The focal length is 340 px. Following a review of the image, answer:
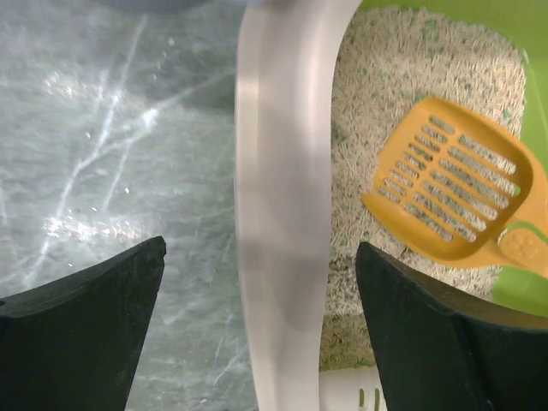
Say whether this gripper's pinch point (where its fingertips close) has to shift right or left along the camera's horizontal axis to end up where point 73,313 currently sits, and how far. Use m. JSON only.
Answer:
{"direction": "left", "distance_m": 0.044}

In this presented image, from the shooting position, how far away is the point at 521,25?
10.71 inches

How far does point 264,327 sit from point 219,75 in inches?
7.54

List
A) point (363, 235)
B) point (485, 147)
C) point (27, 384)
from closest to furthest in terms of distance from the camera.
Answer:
point (27, 384) < point (485, 147) < point (363, 235)

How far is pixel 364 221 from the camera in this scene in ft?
0.94

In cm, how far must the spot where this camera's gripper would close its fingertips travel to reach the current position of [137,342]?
6.1

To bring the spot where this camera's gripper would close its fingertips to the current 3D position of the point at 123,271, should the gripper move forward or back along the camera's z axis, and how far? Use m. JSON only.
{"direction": "back", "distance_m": 0.040}

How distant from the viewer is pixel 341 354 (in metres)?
0.31

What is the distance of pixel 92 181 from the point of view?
0.26 m

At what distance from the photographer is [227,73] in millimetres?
265

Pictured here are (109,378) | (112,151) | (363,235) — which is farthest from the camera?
(363,235)

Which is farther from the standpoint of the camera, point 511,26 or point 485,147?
point 511,26

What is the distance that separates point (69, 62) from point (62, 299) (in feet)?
0.76

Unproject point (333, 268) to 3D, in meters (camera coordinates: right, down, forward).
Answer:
(0.053, 0.053, 0.292)

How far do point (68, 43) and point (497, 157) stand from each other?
0.32 m

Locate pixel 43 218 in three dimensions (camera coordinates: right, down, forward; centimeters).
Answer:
(-18.0, 0.9, 26.0)

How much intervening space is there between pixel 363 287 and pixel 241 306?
187 mm

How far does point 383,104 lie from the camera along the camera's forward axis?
0.28 meters

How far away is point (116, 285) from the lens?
0.342 feet

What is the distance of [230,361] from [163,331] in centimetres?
6.8

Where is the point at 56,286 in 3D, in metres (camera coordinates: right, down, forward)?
(-0.059, 0.022, 0.091)

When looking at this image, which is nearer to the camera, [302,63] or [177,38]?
[302,63]

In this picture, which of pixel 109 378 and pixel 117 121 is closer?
pixel 109 378

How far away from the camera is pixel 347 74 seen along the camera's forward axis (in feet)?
0.86

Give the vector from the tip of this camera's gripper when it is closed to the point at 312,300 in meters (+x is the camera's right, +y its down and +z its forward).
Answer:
(0.025, 0.027, 0.013)

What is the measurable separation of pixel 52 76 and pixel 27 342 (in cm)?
24.3

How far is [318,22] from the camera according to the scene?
0.442 ft
